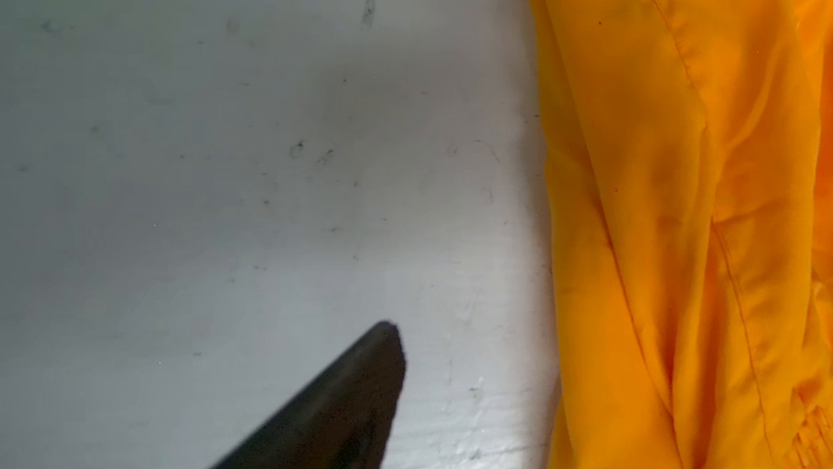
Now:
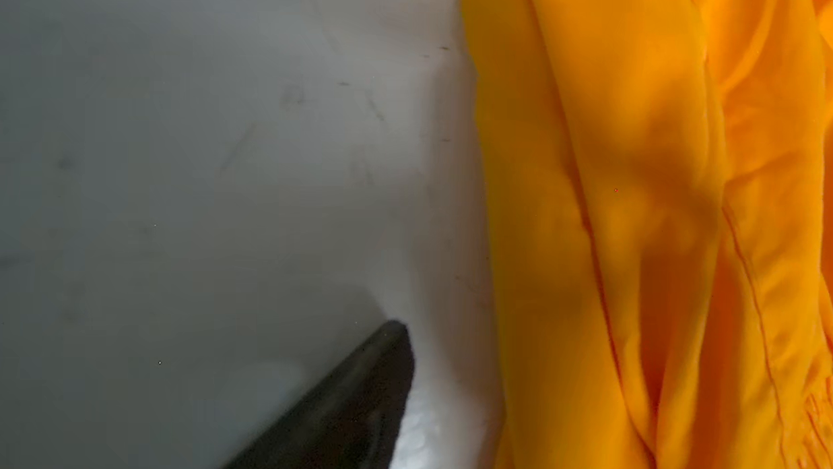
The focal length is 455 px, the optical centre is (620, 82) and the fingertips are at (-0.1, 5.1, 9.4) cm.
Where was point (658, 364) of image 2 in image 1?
[669, 350]
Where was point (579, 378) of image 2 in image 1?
[603, 345]
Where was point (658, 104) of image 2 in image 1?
[655, 163]
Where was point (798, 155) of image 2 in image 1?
[785, 201]
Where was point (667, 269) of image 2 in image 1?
[670, 279]
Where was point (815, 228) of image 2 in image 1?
[799, 262]
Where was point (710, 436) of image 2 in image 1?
[710, 413]
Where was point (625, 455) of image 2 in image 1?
[652, 418]
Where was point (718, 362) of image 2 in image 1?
[711, 355]
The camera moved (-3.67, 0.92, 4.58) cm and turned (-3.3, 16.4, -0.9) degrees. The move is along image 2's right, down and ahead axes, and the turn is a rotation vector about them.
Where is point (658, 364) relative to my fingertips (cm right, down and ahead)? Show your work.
Same point in image 1: (669, 350)
Lens distortion: small
Corrected for the turn = (669, 350) rotated by (3.3, -16.4, 0.9) degrees = (534, 318)
Parallax in x = 534 - 658 = -124 px
Pixels from centre = 534 - 620 = -86 px
Depth = (focal length · move right - pixels from centre · move ahead) / parallax = (455 · (-3.67) - (-86) · 4.58) / (-124) = (-1669.85 - (-393.88)) / (-124) = -1275.97 / (-124) = 10.3 cm
Right of the camera ≈ 0.8 cm
Down from the camera ≈ 6.0 cm
Offset = (right, down, depth) - fingertips = (0.8, 6.0, 10.3) - (-0.1, 5.1, 9.4) = (0.9, 0.9, 0.9) cm
Between the fingers? maybe
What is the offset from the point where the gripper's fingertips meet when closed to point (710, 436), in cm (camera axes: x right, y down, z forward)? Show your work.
Same point in image 1: (710, 413)
Lens distortion: small
Corrected for the turn = (710, 413) rotated by (3.3, -16.4, 0.9) degrees = (573, 371)
Parallax in x = 573 - 710 = -137 px
Pixels from centre = 573 - 620 = -47 px
Depth = (focal length · move right - pixels from centre · move ahead) / parallax = (455 · (-3.67) - (-47) · 4.58) / (-137) = (-1669.85 - (-215.26)) / (-137) = -1454.59 / (-137) = 10.6 cm
Right of the camera ≈ 2.1 cm
Down from the camera ≈ 7.7 cm
Offset = (right, down, depth) - fingertips = (2.1, 7.7, 10.6) - (-0.1, 5.1, 9.4) = (2.2, 2.6, 1.2) cm
Between the fingers? no
